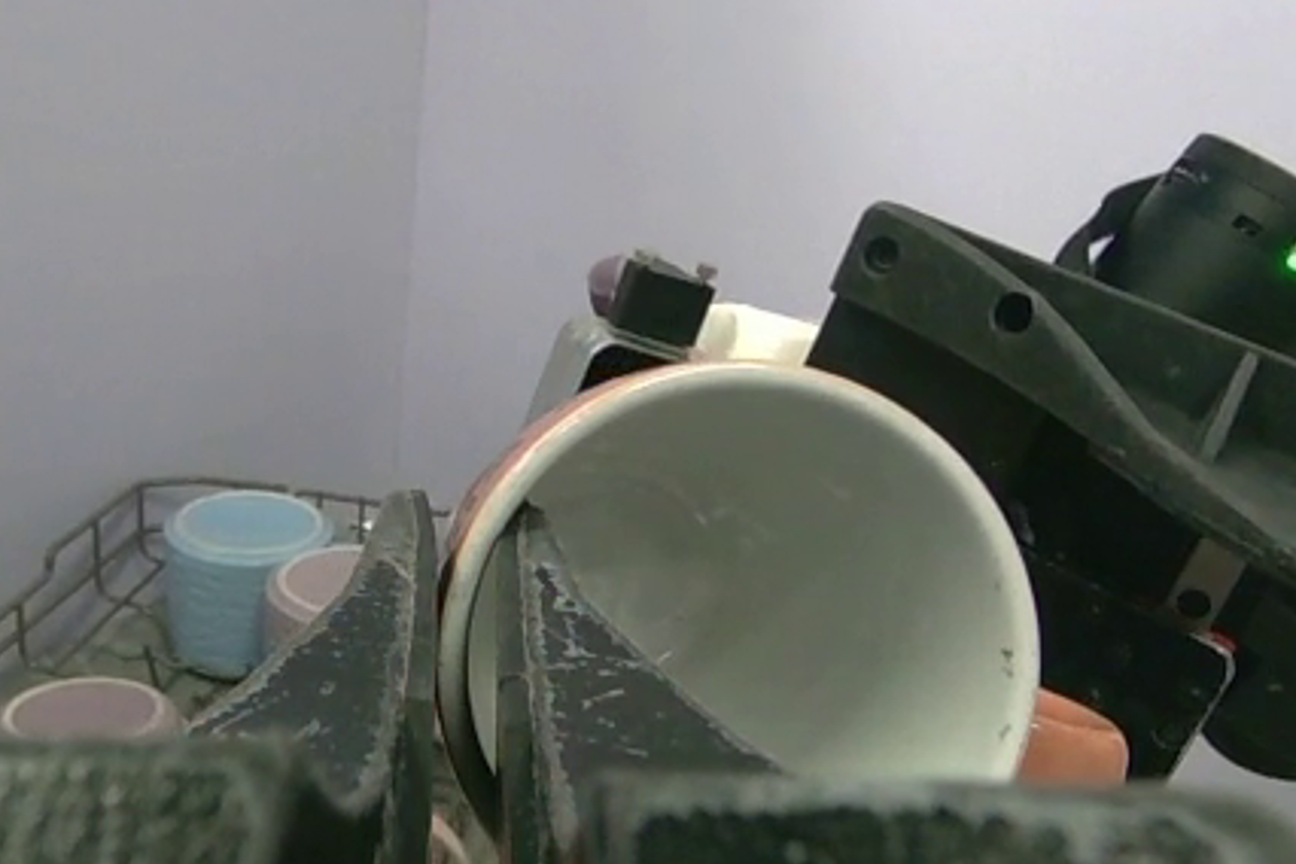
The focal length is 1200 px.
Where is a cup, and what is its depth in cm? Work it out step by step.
Pixel: (232, 536)
Edge pixels: (176, 655), (269, 494)
Span in pixels = sqrt((269 - 176)^2 + (655 - 494)^2) = 186 px
Actual span ≈ 11.3 cm
Distance from the camera = focal length * actual span / span in pixels = 1200 * 11.3 / 186 = 72.9 cm
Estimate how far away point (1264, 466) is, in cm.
20.2
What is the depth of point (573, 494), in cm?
17.3
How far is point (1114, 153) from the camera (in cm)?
65.5
